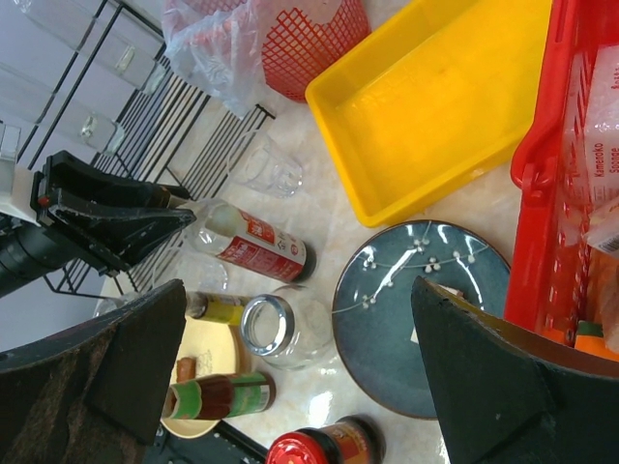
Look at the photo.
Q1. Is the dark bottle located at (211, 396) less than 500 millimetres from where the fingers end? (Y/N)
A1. Y.

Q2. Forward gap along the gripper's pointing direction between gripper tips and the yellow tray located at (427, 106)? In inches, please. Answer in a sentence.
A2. Along the gripper's pointing direction, the yellow tray located at (427, 106) lies ahead of the fingertips by 14.5 inches.

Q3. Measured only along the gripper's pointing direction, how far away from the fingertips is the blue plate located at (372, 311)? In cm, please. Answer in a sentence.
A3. The blue plate located at (372, 311) lies ahead of the gripper tips, along the gripper axis, by 14.4 centimetres.

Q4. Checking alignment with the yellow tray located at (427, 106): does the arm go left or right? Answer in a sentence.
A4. To bring the tool in line with the yellow tray located at (427, 106), nudge it right.

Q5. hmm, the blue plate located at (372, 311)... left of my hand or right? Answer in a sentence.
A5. The lateral correction needed for the blue plate located at (372, 311) is to the right.

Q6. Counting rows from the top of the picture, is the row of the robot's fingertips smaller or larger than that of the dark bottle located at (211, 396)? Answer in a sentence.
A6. The row number is smaller for the robot's fingertips.

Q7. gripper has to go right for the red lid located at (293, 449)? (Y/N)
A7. N.

